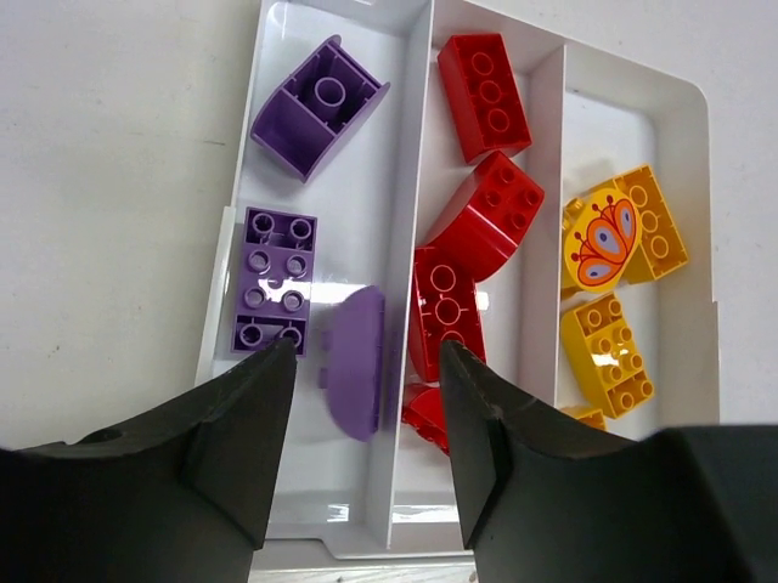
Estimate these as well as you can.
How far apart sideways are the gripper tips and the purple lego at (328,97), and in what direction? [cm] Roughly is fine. left 2
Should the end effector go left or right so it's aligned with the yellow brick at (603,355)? right
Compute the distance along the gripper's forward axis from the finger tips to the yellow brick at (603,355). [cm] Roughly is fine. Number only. 5
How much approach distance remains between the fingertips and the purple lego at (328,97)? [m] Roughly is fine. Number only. 0.12
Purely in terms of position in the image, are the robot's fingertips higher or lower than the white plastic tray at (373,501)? higher
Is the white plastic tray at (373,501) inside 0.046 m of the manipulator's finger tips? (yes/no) no
